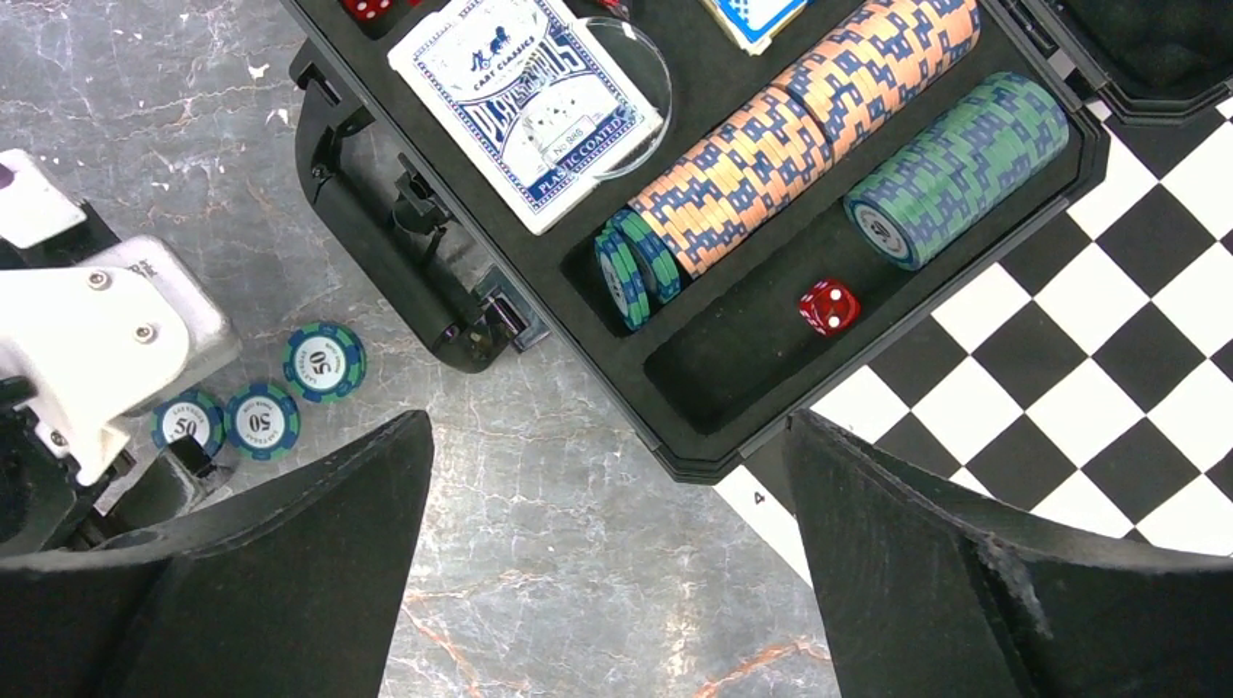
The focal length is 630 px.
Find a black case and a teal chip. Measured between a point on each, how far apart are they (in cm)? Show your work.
Black case: pixel (726, 362), depth ≈ 27.0 cm
Teal chip: pixel (263, 413), depth ≈ 31.9 cm
Difference in the image plane ≈ 22.8 cm
Depth difference = 31.9 - 27.0 = 4.9 cm
Total distance = √(difference in the image plane² + depth difference²) = √(22.8² + 4.9²) = 23.3 cm
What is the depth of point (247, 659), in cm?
7.4
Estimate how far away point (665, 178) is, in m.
0.23
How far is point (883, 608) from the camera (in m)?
0.10
